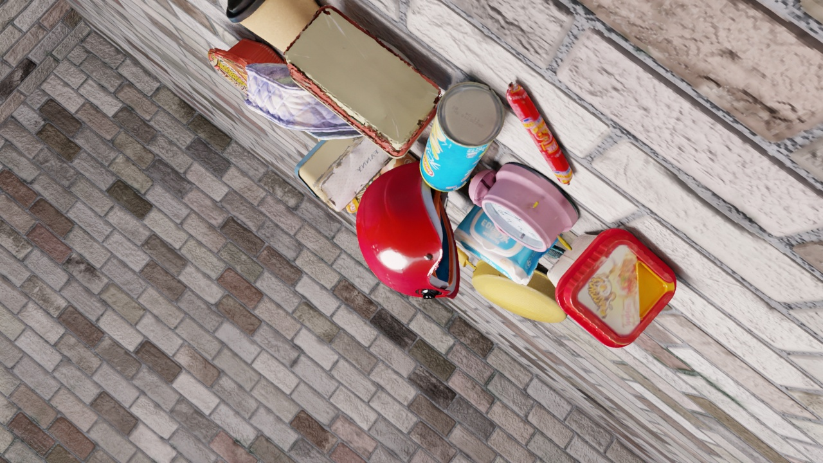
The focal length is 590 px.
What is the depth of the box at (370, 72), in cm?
64.9
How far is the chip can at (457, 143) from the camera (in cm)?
69.5
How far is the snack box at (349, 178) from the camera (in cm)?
107.3
